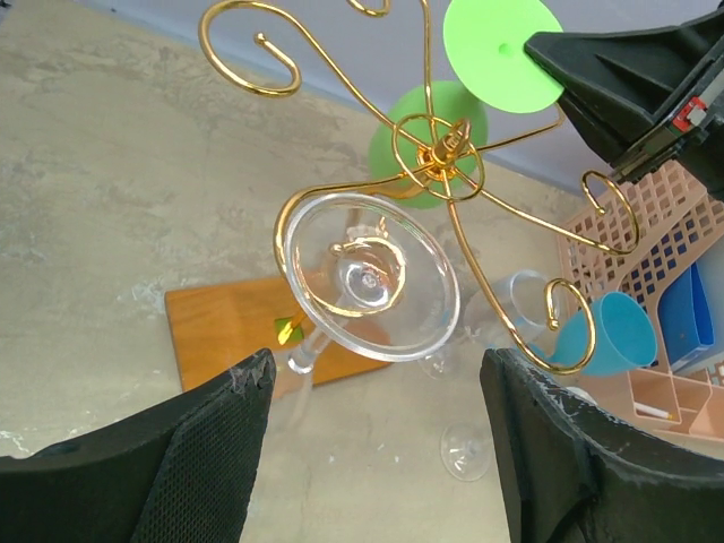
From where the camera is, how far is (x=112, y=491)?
70 mm

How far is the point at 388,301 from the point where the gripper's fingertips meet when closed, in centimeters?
3.2

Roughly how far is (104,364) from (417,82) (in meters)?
0.527

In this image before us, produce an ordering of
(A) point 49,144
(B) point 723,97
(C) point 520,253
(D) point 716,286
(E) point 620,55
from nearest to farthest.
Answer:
(B) point 723,97, (E) point 620,55, (A) point 49,144, (D) point 716,286, (C) point 520,253

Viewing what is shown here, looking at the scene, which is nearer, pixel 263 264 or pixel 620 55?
pixel 620 55

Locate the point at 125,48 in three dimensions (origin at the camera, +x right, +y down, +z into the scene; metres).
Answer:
(-0.277, -0.264, 0.606)

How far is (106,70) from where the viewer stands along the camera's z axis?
0.583 meters

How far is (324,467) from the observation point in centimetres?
47.8

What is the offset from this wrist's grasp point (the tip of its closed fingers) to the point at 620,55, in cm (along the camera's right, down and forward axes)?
(12.9, -14.1, 9.7)

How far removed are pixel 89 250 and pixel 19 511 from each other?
488 mm

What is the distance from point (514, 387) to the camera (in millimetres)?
119

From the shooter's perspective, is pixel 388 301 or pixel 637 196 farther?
pixel 637 196

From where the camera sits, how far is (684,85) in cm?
22.6

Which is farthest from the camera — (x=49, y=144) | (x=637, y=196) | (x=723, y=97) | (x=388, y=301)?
(x=637, y=196)

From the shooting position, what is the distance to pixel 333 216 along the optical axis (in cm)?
17.9

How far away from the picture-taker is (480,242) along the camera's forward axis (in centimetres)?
68.9

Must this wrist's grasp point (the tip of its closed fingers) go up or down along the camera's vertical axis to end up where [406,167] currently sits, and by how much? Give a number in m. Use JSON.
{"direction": "up", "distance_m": 0.081}

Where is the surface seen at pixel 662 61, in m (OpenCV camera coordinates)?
(0.160, -0.112, 0.242)

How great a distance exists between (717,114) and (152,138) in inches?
21.18

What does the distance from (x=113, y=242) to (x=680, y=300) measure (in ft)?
2.222

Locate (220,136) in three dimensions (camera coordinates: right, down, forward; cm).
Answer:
(-16.7, -16.1, 60.1)

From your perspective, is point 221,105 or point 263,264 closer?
point 263,264

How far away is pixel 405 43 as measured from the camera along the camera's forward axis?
64.2 cm

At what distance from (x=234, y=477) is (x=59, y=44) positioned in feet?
2.052

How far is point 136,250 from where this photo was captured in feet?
1.655

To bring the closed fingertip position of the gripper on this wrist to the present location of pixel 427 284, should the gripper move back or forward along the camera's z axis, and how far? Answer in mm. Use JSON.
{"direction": "forward", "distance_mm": 36}

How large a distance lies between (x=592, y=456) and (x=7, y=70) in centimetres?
65.6
